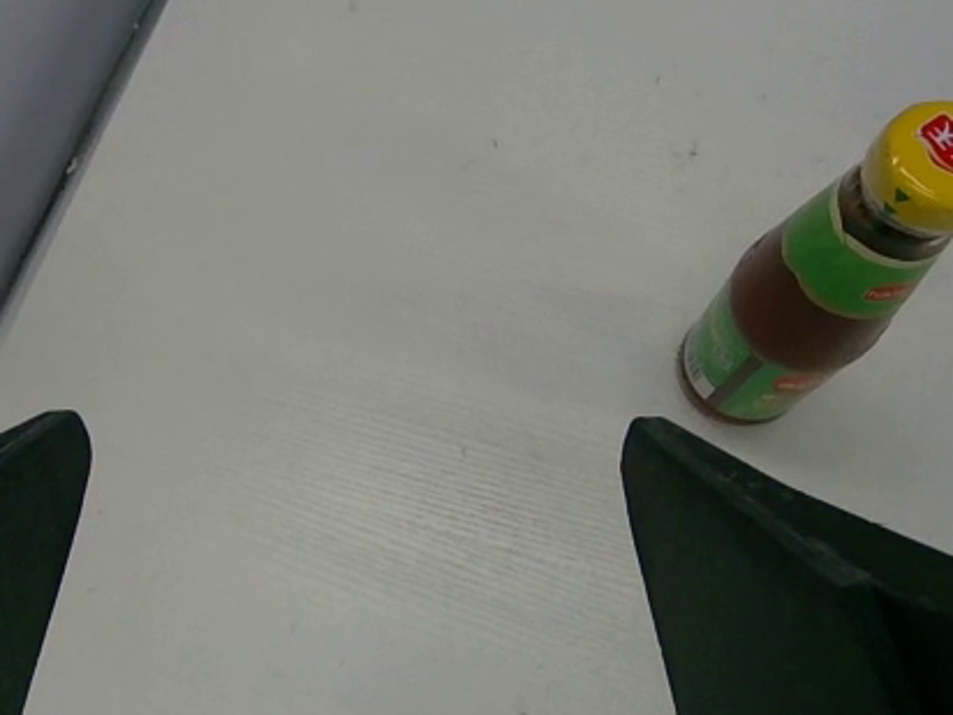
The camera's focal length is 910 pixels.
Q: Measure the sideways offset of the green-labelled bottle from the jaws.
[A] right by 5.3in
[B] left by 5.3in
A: A
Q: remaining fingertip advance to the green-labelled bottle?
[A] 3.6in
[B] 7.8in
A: A
